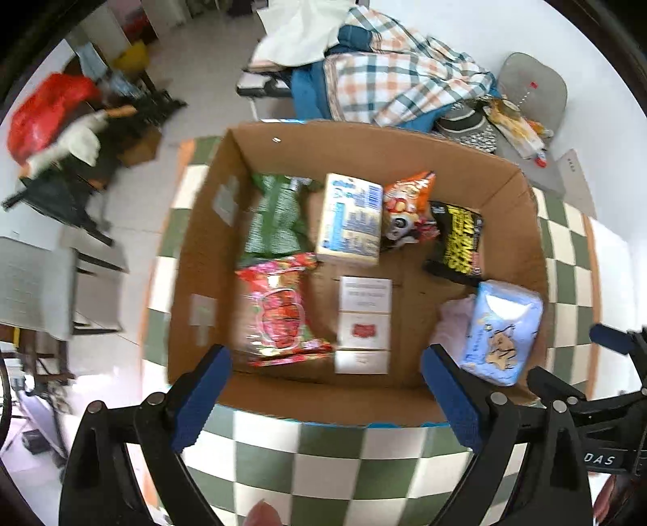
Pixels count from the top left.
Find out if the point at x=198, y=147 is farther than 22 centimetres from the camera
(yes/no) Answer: yes
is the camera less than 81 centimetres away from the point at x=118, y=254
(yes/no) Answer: no
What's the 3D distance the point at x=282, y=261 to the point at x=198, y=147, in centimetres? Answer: About 28.1 centimetres apart.
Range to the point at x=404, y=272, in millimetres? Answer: Depth: 288 millimetres.
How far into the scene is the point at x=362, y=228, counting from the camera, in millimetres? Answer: About 253 millimetres.
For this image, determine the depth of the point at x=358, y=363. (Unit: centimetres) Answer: 25.4 centimetres or so.
